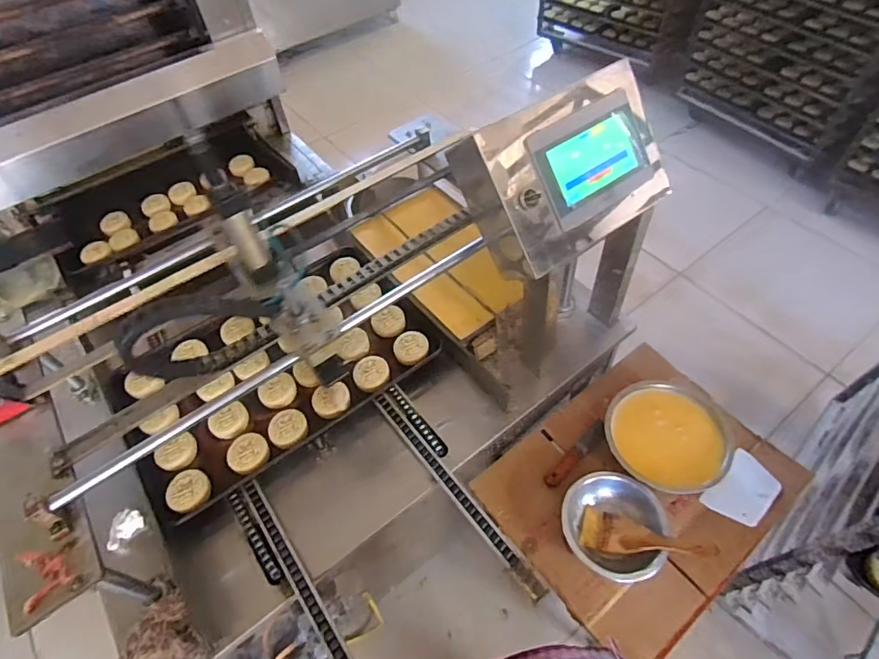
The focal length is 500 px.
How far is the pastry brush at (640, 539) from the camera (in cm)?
88.7
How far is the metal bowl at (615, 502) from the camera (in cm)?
92.0
